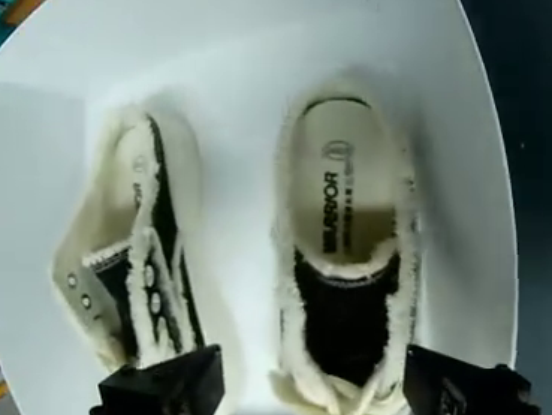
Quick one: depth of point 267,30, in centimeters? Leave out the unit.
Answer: 22.6
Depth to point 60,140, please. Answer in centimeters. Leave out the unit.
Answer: 24.4
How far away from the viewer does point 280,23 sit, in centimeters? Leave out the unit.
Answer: 22.1
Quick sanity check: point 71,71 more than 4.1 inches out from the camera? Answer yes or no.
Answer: Yes
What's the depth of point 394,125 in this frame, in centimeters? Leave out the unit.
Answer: 17.0
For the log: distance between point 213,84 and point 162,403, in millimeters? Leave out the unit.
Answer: 230
